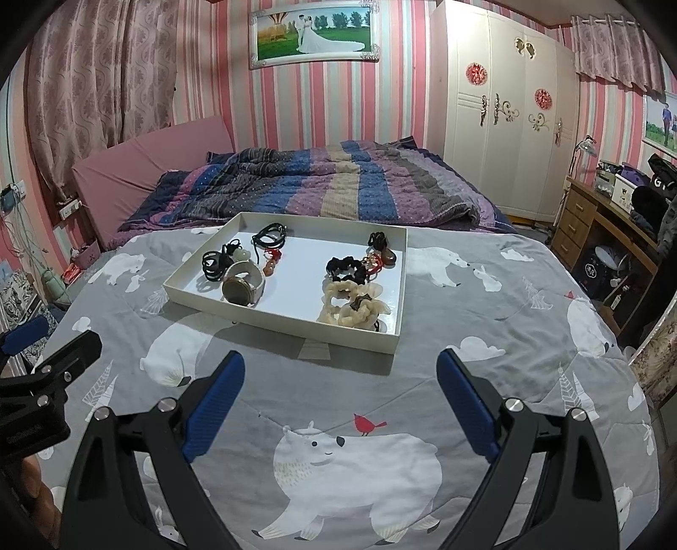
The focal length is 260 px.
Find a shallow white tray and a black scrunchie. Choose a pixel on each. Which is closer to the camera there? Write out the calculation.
Shallow white tray: at (290, 304), depth ≈ 34.1 cm
Black scrunchie: at (337, 266), depth ≈ 38.3 cm
Compare the depths: 34.1 < 38.3
Closer to the camera: shallow white tray
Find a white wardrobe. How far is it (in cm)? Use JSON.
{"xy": [504, 84], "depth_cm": 148.0}
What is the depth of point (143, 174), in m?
1.341
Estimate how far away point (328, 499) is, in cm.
15.8
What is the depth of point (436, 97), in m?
1.951
